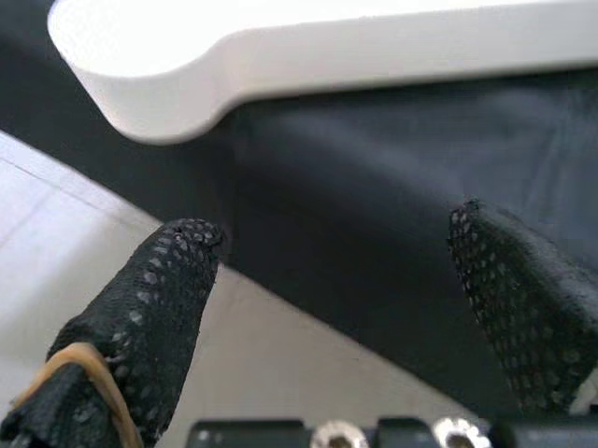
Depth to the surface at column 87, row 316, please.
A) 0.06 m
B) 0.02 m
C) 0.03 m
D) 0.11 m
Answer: A
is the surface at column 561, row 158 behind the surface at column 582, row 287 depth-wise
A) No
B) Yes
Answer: B
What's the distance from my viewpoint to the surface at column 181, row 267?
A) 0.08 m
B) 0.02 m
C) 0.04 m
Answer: A
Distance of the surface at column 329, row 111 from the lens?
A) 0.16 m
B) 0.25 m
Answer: A
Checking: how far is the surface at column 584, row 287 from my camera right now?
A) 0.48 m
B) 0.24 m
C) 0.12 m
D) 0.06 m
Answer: D
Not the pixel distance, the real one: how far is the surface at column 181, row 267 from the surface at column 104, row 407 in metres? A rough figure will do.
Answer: 0.03 m
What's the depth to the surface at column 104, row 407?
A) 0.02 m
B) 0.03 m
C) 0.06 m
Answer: C
